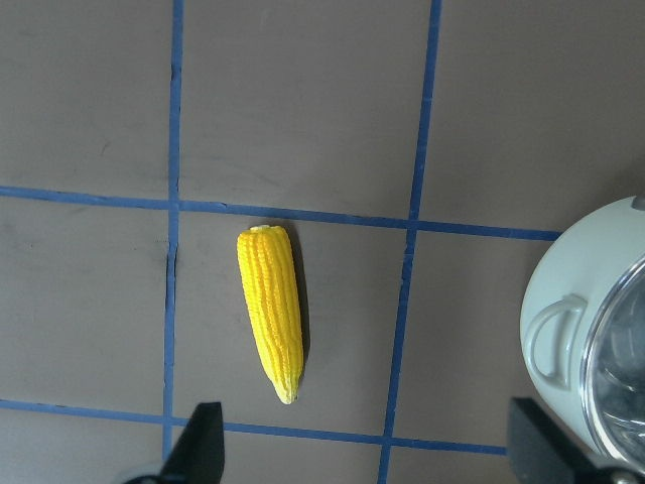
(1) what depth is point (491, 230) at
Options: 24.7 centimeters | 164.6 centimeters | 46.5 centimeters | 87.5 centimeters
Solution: 46.5 centimeters
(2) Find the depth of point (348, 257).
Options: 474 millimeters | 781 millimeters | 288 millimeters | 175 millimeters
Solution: 474 millimeters
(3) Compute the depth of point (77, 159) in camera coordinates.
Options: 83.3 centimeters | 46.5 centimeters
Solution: 46.5 centimeters
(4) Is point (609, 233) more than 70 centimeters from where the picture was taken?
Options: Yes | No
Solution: No
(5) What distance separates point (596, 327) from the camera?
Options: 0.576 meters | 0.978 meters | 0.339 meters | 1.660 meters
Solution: 0.339 meters
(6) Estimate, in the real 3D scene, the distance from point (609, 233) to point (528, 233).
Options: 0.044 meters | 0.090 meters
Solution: 0.090 meters
